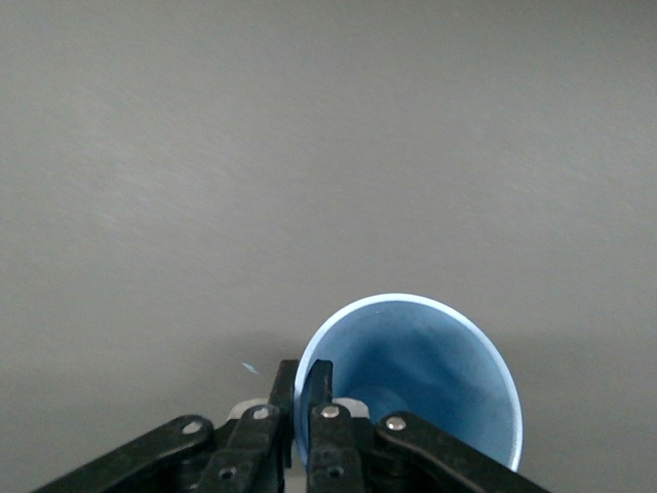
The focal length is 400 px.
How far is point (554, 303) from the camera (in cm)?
26.6
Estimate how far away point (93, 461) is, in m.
0.097
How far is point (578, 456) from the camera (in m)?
0.263
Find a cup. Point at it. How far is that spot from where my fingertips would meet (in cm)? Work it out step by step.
Where the fingertips would meet: pixel (306, 401), depth ~ 16.4 cm
Cup: pixel (404, 353), depth ~ 19.4 cm
Forward = object depth - fingertip depth = 19.4 - 16.4 = 3.0 cm
Right of the fingertips ~ 4.6 cm
Down from the fingertips ~ -1.2 cm
Total distance = sqrt(forward**2 + right**2 + down**2) = sqrt(3.0**2 + 4.6**2 + (-1.2)**2) = 5.6 cm
